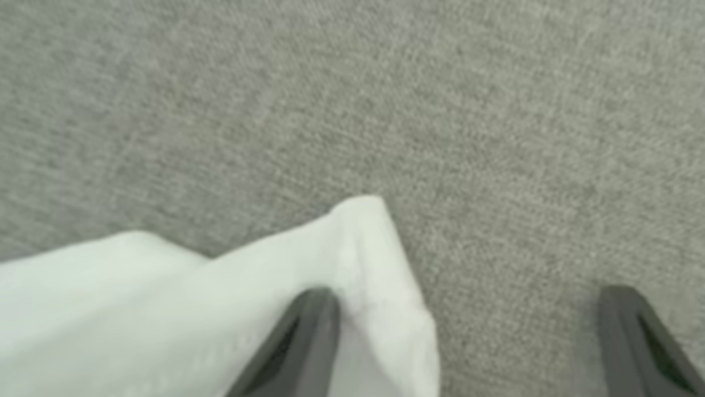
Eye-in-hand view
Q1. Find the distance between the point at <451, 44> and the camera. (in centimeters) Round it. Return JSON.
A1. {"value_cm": 12}

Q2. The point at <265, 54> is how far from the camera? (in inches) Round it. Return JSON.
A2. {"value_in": 5}

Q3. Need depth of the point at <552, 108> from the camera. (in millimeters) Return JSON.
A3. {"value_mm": 111}

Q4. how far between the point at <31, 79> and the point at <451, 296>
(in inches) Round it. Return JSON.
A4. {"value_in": 3}

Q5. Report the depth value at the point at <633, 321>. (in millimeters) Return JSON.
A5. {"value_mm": 89}

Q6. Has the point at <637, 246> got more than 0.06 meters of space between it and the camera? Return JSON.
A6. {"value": true}

